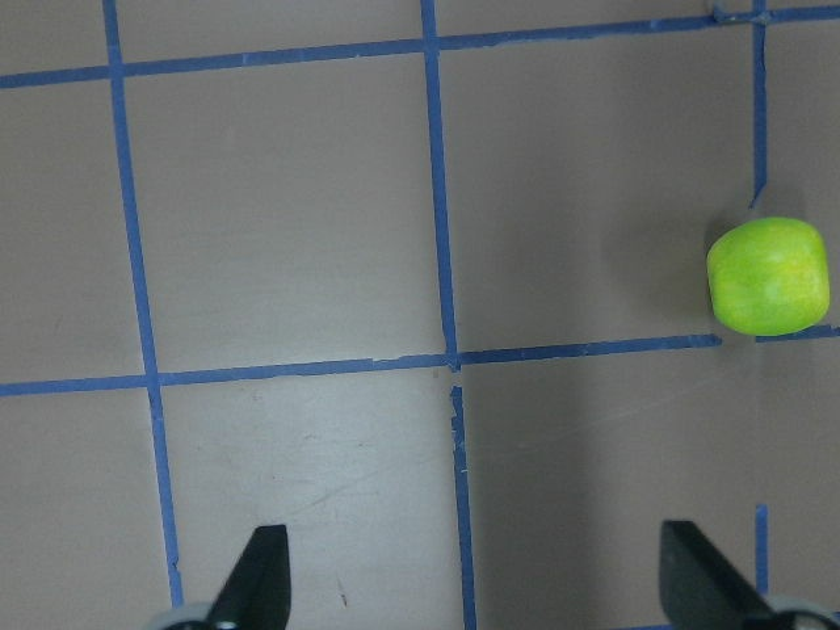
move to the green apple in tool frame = Right: 21.5 centimetres / up: 6.4 centimetres / forward: 25.4 centimetres
